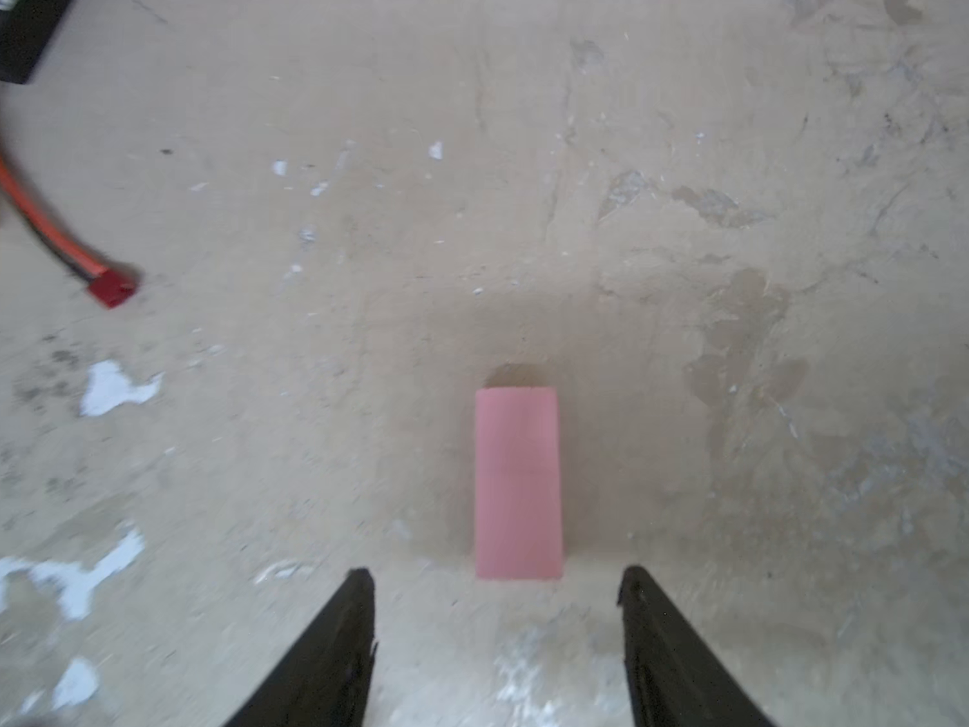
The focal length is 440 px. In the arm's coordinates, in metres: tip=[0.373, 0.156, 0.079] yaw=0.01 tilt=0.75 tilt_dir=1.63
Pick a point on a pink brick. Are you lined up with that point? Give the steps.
Pink brick: pixel (518, 485)
Going straight down, the gripper lands at: (497, 557)
Gap right in the image ≈ 0.007 m
Gap up in the image ≈ 0.021 m
Image right, in the arm's axes = (cos(yaw), sin(yaw)) = (cos(0.01), sin(0.01)) = (1.000, 0.010)
Image up, in the arm's axes = (-sin(yaw), cos(yaw)) = (-0.010, 1.000)
Move = gap right × image right + gap up × image up = 0.007 × (1.000, 0.010) + 0.021 × (-0.010, 1.000) = (0.007, 0.021) m
Goal = tip + move = (0.373, 0.156) + (0.007, 0.021) = (0.380, 0.177) m
Length of the move = √(0.007² + 0.021²) = 0.022 m
Lined up (within 0.02 m)? 0.022 ≥ 0.02, so no
